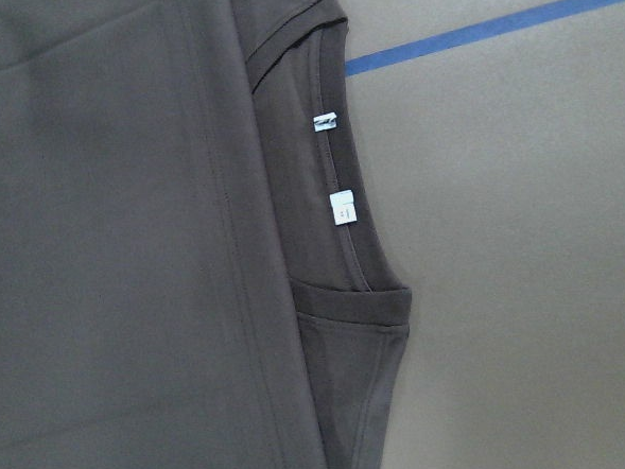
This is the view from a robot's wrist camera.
In the depth comparison of point 117,301 and point 452,28, the closer one is point 452,28.
The scene depth at point 489,298 is 9.9 in.
The vector from point 139,331 to point 99,294 has a length of 1.6 in.
The distance between the lens and point 99,294 is 12.8 in.
The 3D distance between point 2,260 and point 135,141 comes to 5.3 in.
The depth of point 2,260 is 14.1 in.
